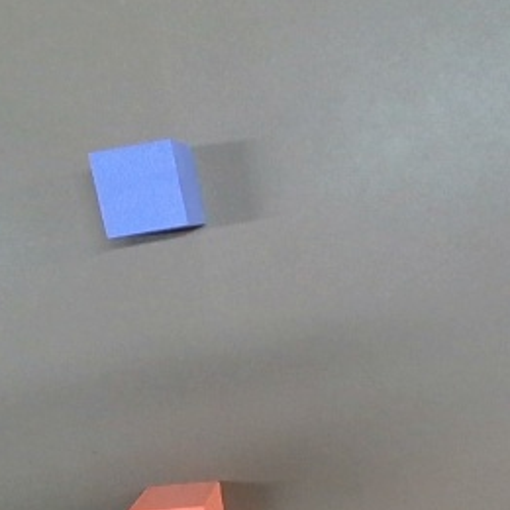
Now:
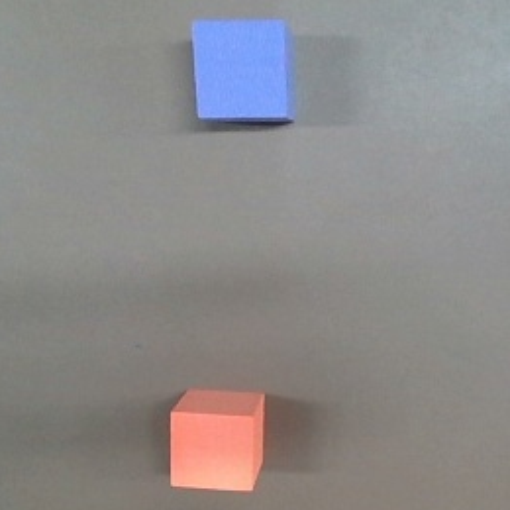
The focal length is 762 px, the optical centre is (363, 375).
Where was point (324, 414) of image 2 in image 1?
[280, 493]
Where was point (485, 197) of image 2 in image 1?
[396, 265]
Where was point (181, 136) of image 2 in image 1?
[103, 254]
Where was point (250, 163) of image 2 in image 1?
[171, 269]
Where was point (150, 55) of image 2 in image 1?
[65, 186]
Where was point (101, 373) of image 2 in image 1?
[64, 484]
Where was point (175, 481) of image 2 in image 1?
out of view
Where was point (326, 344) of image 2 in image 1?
[271, 425]
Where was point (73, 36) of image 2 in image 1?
out of view
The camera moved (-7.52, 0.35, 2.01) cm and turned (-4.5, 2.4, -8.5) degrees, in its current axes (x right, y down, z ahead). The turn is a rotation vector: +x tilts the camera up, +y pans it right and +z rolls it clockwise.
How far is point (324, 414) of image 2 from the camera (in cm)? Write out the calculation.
Same point in image 1: (280, 493)
Lens distortion: small
With the camera's turn undone = (280, 493) rotated by (4.5, -2.4, 8.5) degrees = (236, 417)
Disparity in x = 236 − 324 = -88 px
Pixels from centre = 236 − 363 = -127 px
Depth = (focal length × move right − pixels from centre × move ahead) ÷ disparity = (762 × (-7.52) − (-127) × 2.01) ÷ (-88) = (-5730.24 − (-255.27)) ÷ (-88) = -5474.97 ÷ (-88) = 62.2 cm
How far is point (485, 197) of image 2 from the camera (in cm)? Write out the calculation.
Same point in image 1: (396, 265)
Lens distortion: small
With the camera's turn undone = (396, 265) rotated by (4.5, -2.4, 8.5) degrees = (385, 207)
Disparity in x = 385 − 485 = -100 px
Pixels from centre = 385 − 363 = 22 px
Depth = (focal length × move right − pixels from centre × move ahead) ÷ disparity = (762 × (-7.52) − 22 × 2.01) ÷ (-100) = (-5730.24 − 44.22) ÷ (-100) = -5774.46 ÷ (-100) = 57.7 cm
